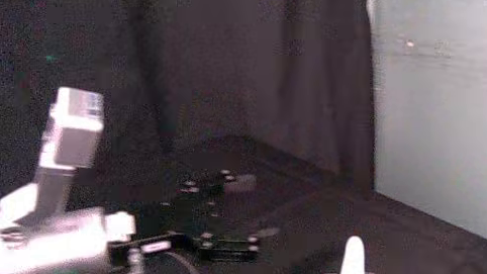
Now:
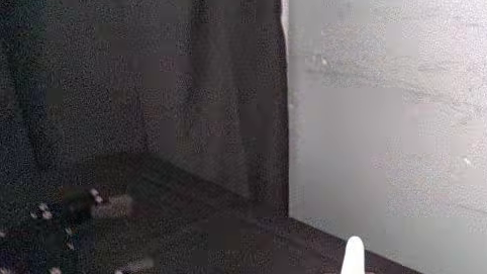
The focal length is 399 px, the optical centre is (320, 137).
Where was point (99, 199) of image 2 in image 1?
[230, 177]
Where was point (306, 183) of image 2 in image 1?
[392, 162]
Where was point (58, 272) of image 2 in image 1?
[207, 234]
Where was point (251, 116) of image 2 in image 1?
[339, 99]
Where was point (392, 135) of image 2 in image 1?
[480, 115]
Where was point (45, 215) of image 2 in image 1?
[193, 190]
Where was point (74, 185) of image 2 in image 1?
[193, 164]
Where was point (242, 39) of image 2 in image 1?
[331, 27]
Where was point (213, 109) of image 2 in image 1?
[305, 94]
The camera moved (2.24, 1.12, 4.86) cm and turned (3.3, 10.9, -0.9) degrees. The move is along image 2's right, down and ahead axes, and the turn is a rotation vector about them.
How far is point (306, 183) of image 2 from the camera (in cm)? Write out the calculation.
Same point in image 1: (392, 162)
Lens distortion: small
With the camera's turn undone = (392, 162) rotated by (-3.3, -10.9, 0.9) degrees = (315, 185)
Disparity in x = 315 - 306 = 9 px, too small to triangulate
Depth by eye ≈ 95.4 cm
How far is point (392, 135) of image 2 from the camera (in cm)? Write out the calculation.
Same point in image 1: (480, 115)
Lens distortion: small
With the camera's turn undone = (480, 115) rotated by (-3.3, -10.9, 0.9) degrees = (397, 140)
Disparity in x = 397 - 392 = 5 px, too small to triangulate
Depth by eye ≈ 78.8 cm
